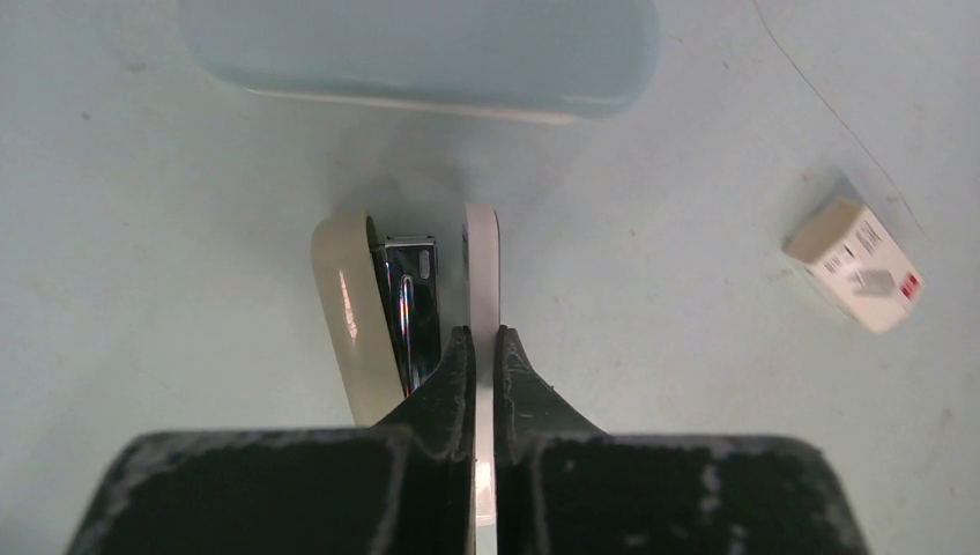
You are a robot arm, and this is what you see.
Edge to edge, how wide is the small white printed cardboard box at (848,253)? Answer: 3.0 cm
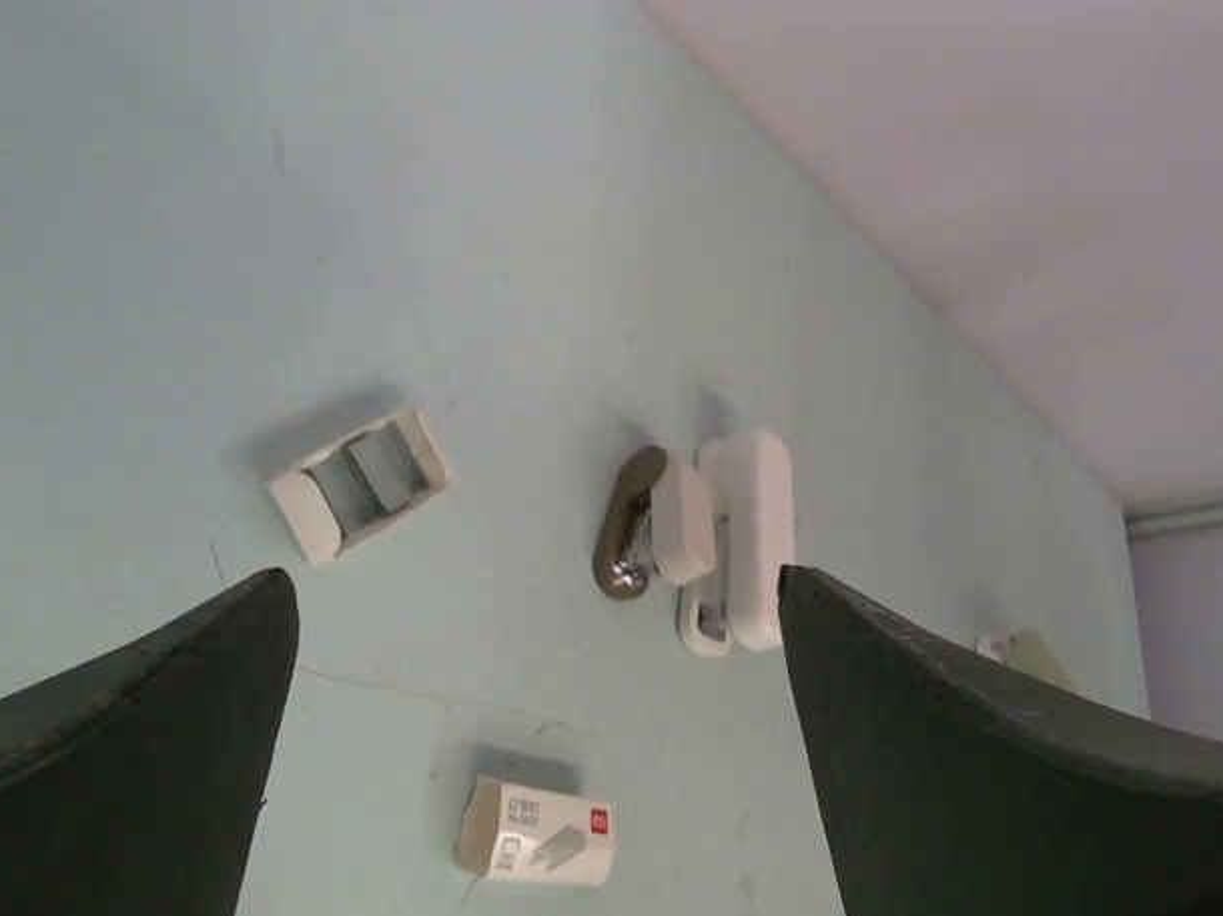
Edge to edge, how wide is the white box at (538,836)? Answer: 2.8 cm
